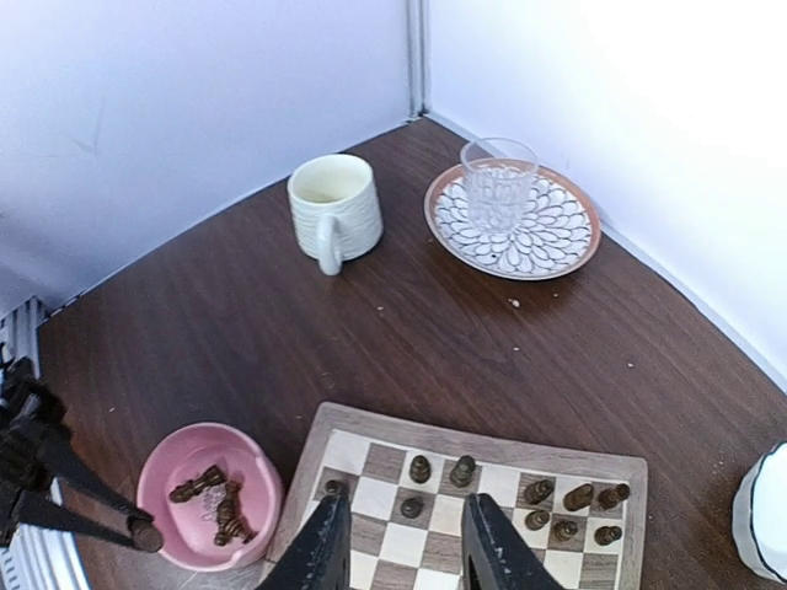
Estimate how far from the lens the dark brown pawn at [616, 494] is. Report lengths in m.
0.25

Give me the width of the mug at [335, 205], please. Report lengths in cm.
10

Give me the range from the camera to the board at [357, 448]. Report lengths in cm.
32

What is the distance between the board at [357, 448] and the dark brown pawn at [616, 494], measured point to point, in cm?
21

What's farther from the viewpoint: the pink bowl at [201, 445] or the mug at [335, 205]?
mug

